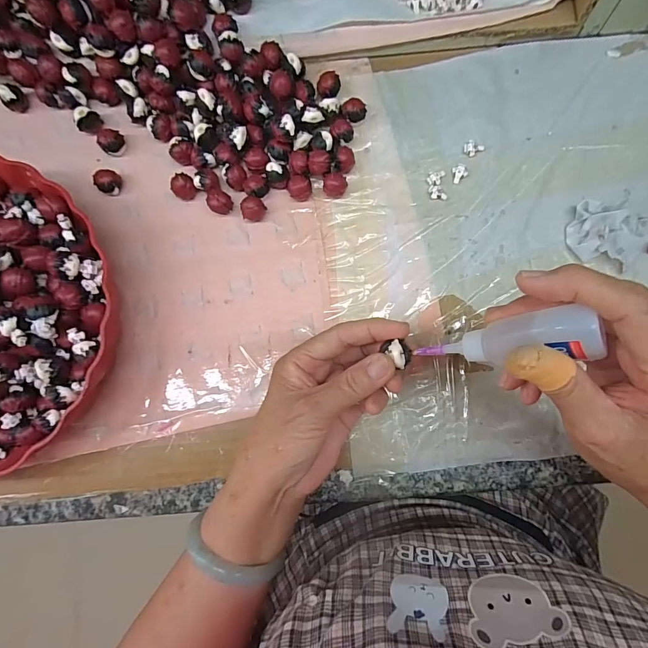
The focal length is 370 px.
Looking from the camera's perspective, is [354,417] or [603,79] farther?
[603,79]

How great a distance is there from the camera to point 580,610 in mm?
176

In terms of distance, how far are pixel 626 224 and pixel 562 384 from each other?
0.208 meters

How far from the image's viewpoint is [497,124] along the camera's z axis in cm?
32.3

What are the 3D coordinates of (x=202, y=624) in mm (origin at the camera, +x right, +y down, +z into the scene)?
(-73, 185, 226)

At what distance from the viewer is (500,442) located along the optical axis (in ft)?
0.921

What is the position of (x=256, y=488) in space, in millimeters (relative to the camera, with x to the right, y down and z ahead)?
(-39, 98, 221)

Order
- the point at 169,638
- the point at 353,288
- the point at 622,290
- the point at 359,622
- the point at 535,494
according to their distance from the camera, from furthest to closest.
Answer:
the point at 535,494 → the point at 353,288 → the point at 169,638 → the point at 359,622 → the point at 622,290

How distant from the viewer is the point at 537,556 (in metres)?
0.218

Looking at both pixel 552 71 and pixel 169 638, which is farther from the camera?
pixel 552 71

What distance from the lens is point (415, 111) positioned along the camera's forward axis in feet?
1.103

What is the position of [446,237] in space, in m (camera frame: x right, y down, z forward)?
(0.105, -0.072, 0.311)

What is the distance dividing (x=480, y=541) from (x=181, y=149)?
0.379 m

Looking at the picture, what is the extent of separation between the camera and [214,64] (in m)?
0.338

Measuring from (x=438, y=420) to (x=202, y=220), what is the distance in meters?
0.261

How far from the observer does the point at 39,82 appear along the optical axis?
0.359 meters

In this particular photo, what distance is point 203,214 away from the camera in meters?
0.343

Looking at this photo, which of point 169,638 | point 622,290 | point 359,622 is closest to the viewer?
point 622,290

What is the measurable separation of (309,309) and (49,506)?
0.873 feet

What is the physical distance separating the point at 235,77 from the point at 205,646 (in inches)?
16.58

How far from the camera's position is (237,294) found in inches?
12.85

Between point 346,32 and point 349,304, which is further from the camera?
point 346,32
